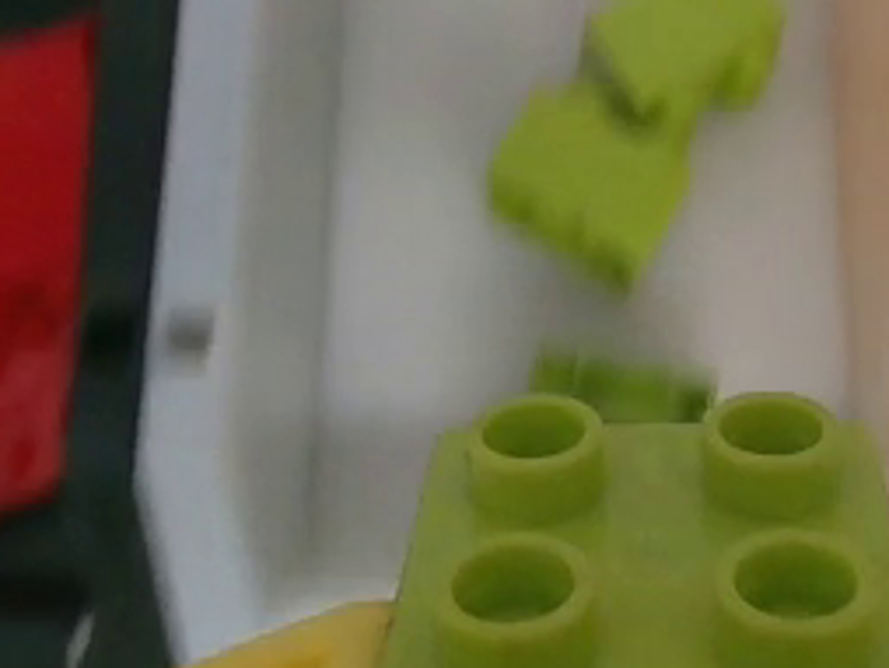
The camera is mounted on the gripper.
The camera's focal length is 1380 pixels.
Q: Is the long green lego at (593,183) narrow enough to grasp if the fingers open to 1 centimeter?
[A] No [B] Yes
A: [A]
Q: Assuming the camera doesn't move, which way should the long green lego at (593,183) be pushed sideways so it sits in the horizontal centre of the image?
[A] right [B] left
A: [B]
